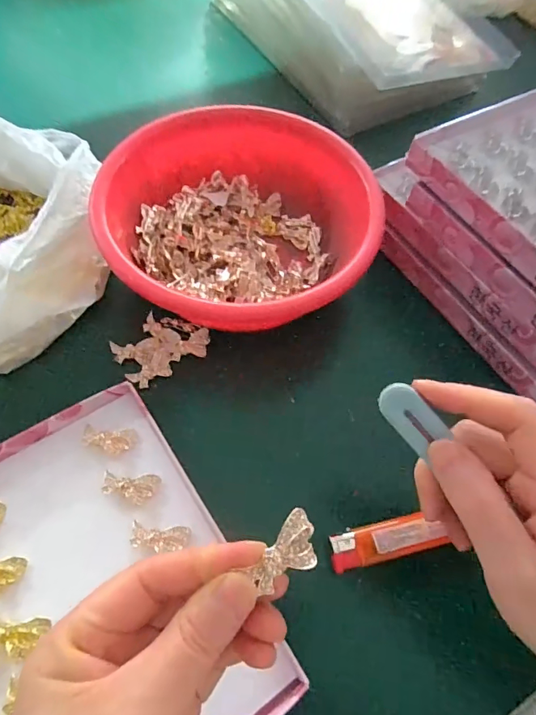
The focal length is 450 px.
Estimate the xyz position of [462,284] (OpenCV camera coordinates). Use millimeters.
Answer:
(140, -53, 323)

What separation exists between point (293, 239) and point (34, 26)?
1.676 ft

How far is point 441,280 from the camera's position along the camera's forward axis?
338 millimetres

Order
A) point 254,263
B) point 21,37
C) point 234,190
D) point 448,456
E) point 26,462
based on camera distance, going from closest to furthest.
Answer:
point 448,456 → point 26,462 → point 254,263 → point 234,190 → point 21,37

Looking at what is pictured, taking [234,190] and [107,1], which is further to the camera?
[107,1]

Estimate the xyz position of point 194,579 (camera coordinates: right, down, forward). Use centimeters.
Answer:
(-2.6, 7.9, 16.1)

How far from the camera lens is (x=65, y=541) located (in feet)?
0.796

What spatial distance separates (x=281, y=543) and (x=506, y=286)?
0.227m

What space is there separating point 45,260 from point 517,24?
2.141ft

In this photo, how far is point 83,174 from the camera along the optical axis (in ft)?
1.065

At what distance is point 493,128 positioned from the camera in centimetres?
33.2

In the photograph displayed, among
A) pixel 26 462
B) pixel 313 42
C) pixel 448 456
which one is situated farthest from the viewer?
pixel 313 42

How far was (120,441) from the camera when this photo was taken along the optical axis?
0.267 metres

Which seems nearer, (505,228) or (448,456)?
(448,456)

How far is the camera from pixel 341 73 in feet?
1.318

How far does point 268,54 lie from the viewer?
48.6 centimetres

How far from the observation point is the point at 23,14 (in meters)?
0.569

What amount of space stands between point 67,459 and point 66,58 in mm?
622

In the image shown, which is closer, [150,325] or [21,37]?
[150,325]

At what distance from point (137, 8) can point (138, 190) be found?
499 mm

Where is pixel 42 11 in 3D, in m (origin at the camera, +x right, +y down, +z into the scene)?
(-0.291, -0.447, 0.583)

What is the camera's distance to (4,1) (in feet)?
1.796

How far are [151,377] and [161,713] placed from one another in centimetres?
19.5
